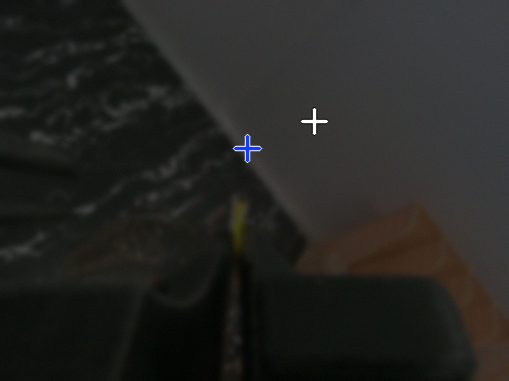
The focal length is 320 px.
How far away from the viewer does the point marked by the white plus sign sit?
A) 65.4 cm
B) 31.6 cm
A

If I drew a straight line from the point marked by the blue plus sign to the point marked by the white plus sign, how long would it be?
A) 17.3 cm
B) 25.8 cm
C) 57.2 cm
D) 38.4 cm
A

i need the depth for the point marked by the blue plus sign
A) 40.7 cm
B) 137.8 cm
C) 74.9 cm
C

